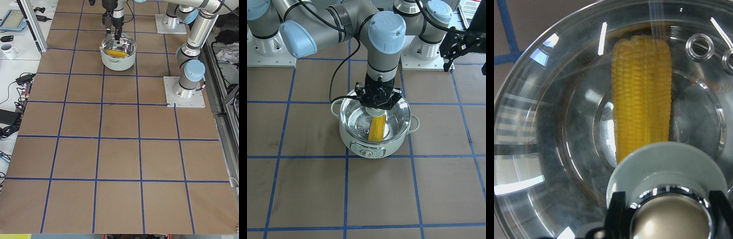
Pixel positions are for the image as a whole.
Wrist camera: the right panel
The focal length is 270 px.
The three-part move needed to put the fingertips on the corn at <640, 100> is 2 cm left, 6 cm up and 6 cm forward.
